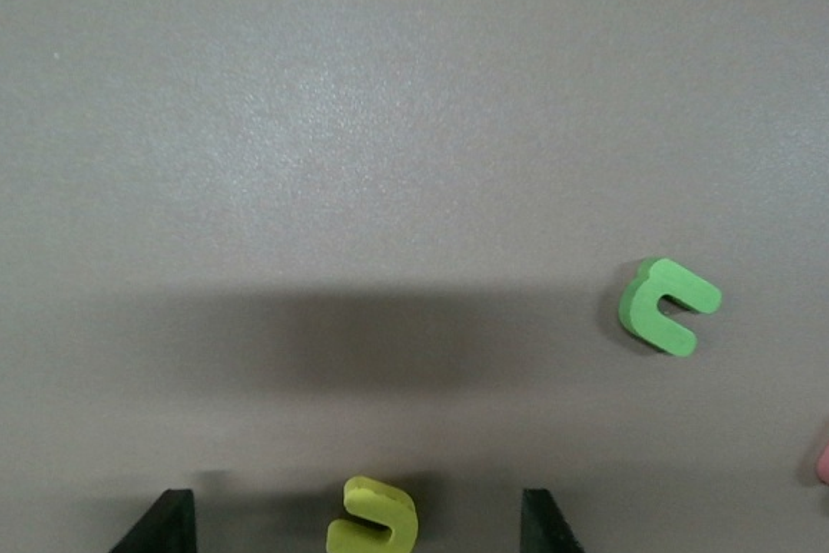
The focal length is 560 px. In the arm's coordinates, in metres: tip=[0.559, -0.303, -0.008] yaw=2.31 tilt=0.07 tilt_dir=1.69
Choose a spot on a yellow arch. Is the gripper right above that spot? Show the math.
Yellow arch: at (371, 523)
Spot straight below the gripper: (359, 501)
Error right in the picture ≈ 0.004 m
Error up in the picture ≈ -0.008 m
Picture right, in the arm's axes = (cos(yaw), sin(yaw)) = (cos(2.31), sin(2.31)) = (-0.674, 0.739)
Picture up, in the arm's axes = (-sin(yaw), cos(yaw)) = (-0.739, -0.674)
Move = error right × picture right + error up × picture up = 0.004 × (-0.674, 0.739) + (-0.008) × (-0.739, -0.674) = (0.003, 0.008) m
Target = tip + move = (0.559, -0.303) + (0.003, 0.008) = (0.562, -0.295) m
Distance to move = √(0.003² + 0.008²) = 0.009 m
Lined up (within 0.02 m)? 0.009 < 0.02, so yes
